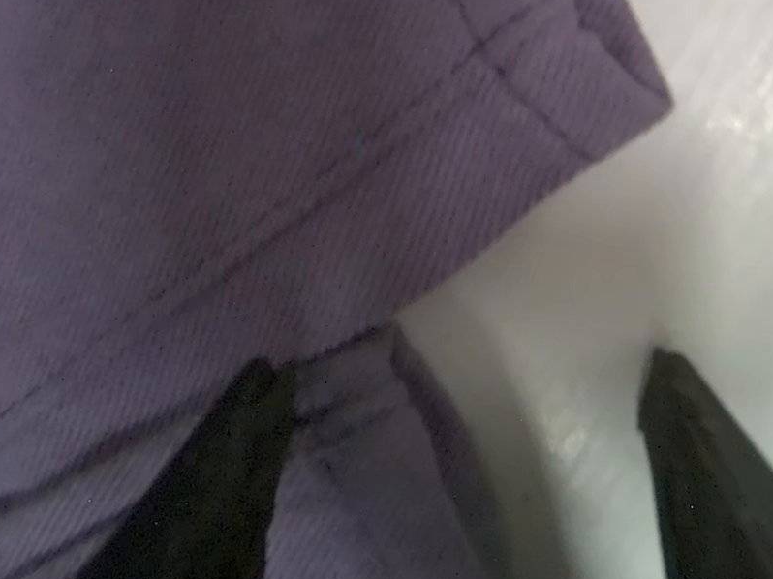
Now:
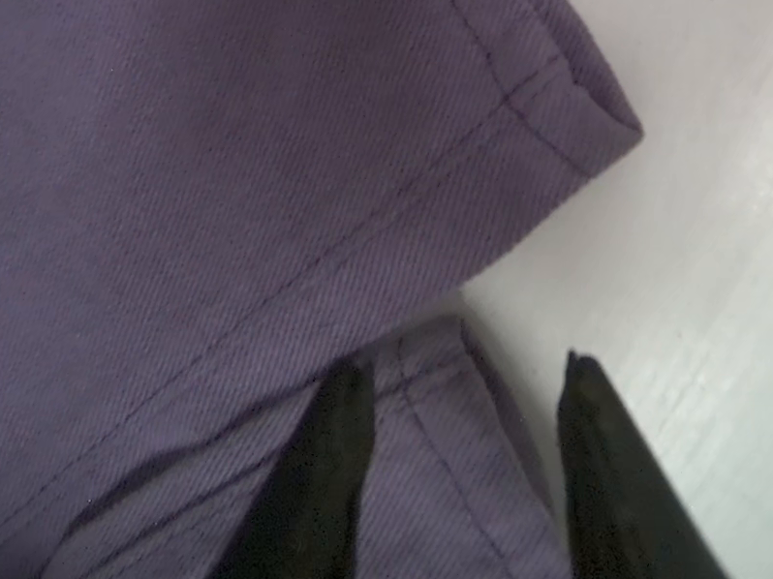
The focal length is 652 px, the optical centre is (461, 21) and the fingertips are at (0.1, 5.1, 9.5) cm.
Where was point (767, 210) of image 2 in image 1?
out of view
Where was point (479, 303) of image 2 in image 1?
[424, 326]
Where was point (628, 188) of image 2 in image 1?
[639, 179]
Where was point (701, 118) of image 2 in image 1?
[754, 78]
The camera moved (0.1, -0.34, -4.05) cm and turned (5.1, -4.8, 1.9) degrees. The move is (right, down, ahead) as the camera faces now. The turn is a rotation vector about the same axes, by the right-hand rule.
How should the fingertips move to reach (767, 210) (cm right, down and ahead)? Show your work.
Match in image 1: out of view, so can't triangulate
Depth ≈ 12.4 cm
Right of the camera ≈ 5.8 cm
Down from the camera ≈ 3.4 cm
From the fingertips = (right, down, depth) - fingertips = (5.8, 3.4, 12.4) - (0.1, 5.1, 9.5) = (5.7, -1.7, 2.9) cm
Would the fingertips close on that exact spot? no
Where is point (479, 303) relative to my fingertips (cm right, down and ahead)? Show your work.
Match in image 1: (424, 326)
Lens distortion: small
Without the rotation = (424, 326) rotated by (-5.1, 4.8, -1.9) degrees = (490, 400)
Parallax in y = 400 - 303 = 97 px
Pixels from centre = 400 - 21 = 379 px
Depth = (focal length * move down - pixels from centre * move ahead) / parallax = (652 * (-0.34) - 379 * (-4.05)) / 97 = (-221.68 - (-1534.95)) / 97 = 1313.27 / 97 = 13.5 cm
Right of the camera ≈ 0.4 cm
Down from the camera ≈ 5.5 cm
From the fingertips = (right, down, depth) - fingertips = (0.4, 5.5, 13.5) - (0.1, 5.1, 9.5) = (0.3, 0.4, 4.0) cm
Would the fingertips close on that exact spot? no
